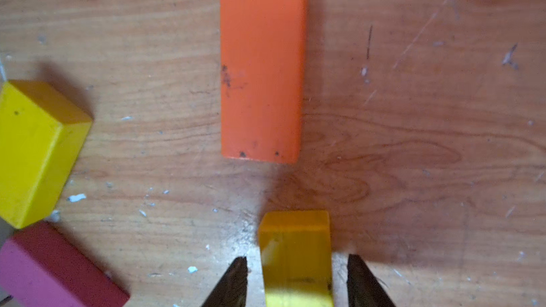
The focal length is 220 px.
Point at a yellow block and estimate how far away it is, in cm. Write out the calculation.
Location: (295, 243)
Edges: (263, 280), (331, 277)
Size in the image = √((331 - 263)² + (280 - 277)²) = 68 px
Actual size ≈ 2.6 cm
Distance = focal length · actual size / size in the image = 220 · 2.6 / 68 = 8.4 cm
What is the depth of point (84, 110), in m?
0.107
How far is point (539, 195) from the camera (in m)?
0.090
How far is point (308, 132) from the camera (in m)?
0.095
